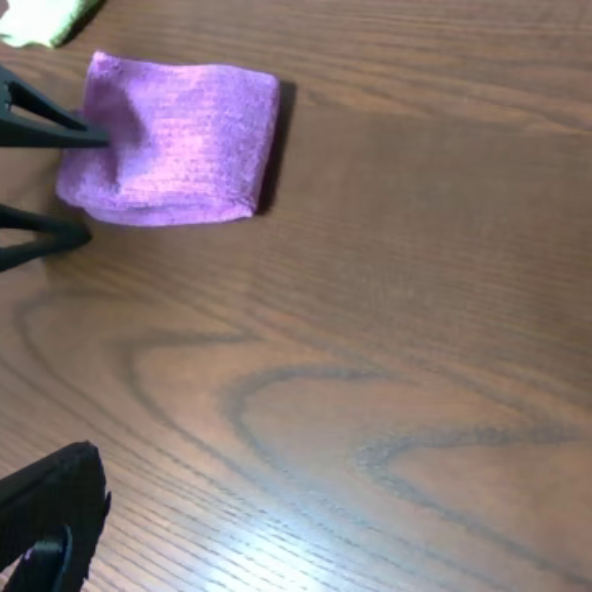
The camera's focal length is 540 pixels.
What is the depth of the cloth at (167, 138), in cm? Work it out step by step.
Actual size ≈ 11.9 cm
Edges: (158, 224), (176, 66)
Size in the image = √((176 - 158)² + (224 - 66)²) = 159 px
Distance from the camera = focal length × actual size / size in the image = 540 × 11.9 / 159 = 40.4 cm
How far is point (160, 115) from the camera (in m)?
0.382
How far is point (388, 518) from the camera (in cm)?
27.8
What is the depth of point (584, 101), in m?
0.333
